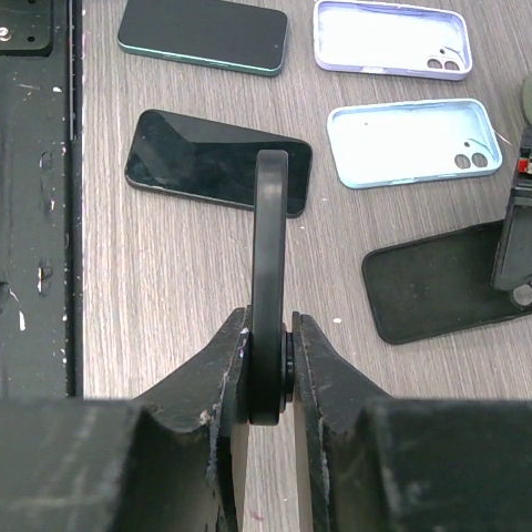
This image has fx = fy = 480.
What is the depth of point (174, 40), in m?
0.421
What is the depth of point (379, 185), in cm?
41.0
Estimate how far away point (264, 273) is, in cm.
11.4
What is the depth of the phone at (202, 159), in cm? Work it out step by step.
True size: about 14.5 cm
Opposite edges: (132, 146), (308, 180)
Size in pixels = sqrt((308 - 132)^2 + (180 - 146)^2) = 179 px
Distance = focal length * true size / size in pixels = 480 * 14.5 / 179 = 38.9 cm
